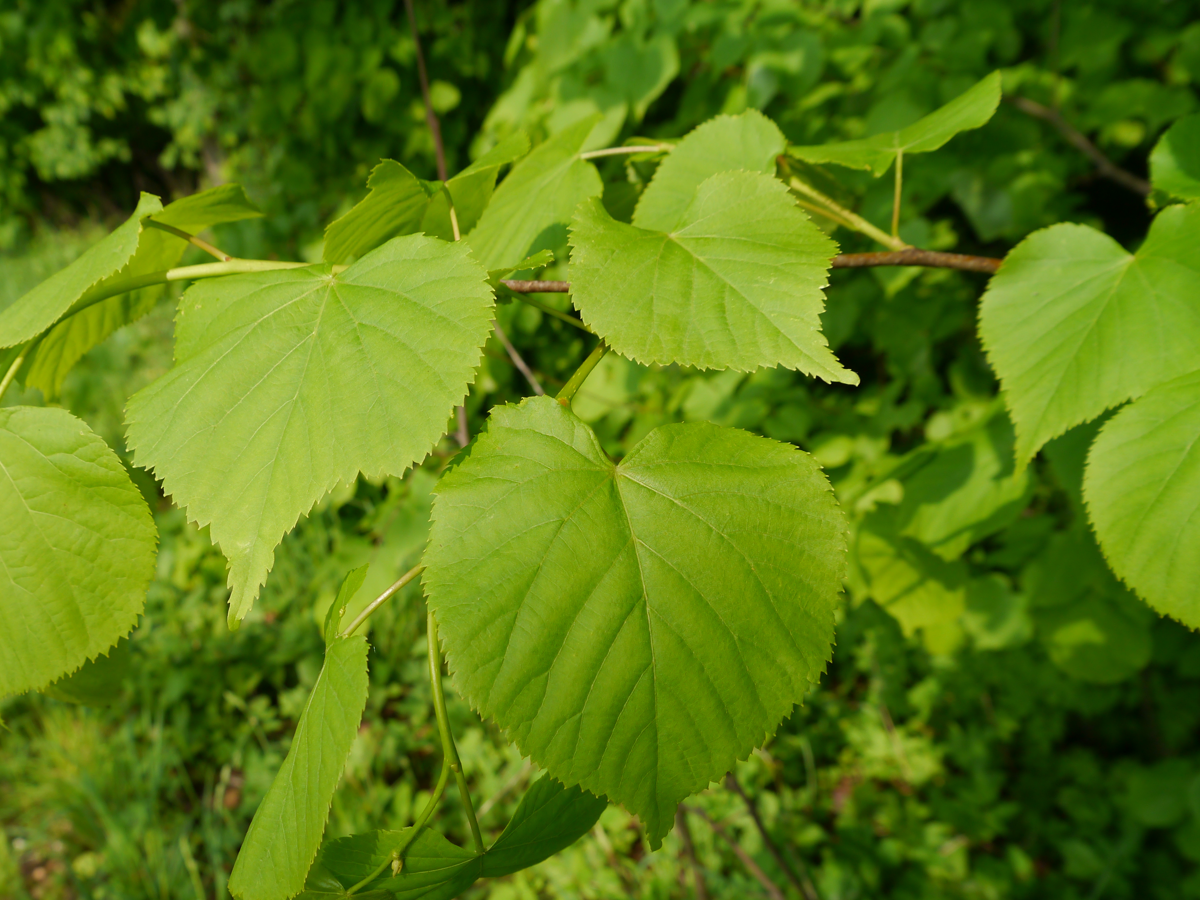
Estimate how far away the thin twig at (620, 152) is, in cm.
42.0
